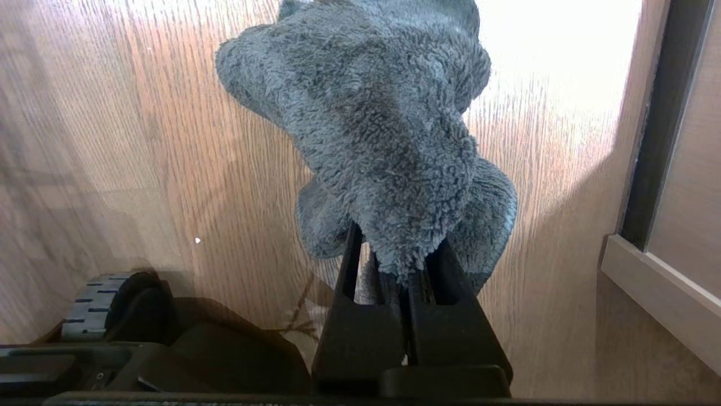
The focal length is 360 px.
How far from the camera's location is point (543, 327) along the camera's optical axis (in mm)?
535

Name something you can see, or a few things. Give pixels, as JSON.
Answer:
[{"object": "cloth", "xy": [383, 124]}]

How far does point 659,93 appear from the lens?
1.261 ft

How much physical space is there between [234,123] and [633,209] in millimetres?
494

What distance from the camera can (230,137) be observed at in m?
0.44

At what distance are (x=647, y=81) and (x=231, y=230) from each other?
1.765ft

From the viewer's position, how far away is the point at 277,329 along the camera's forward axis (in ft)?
1.83

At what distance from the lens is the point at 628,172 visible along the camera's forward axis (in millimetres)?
435

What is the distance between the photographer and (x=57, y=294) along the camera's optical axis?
54.2cm

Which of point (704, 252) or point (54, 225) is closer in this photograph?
point (704, 252)

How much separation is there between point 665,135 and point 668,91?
0.151ft

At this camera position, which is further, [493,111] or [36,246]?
[36,246]

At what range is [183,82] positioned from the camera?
41.9 centimetres

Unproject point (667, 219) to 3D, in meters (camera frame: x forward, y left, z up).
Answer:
(0.380, -0.325, -0.011)

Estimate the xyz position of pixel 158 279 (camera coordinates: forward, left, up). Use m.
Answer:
(0.515, 0.295, -0.102)

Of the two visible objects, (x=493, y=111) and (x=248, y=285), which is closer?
(x=493, y=111)

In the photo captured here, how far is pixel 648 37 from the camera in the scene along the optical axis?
381 mm

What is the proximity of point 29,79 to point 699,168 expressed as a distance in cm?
73.2
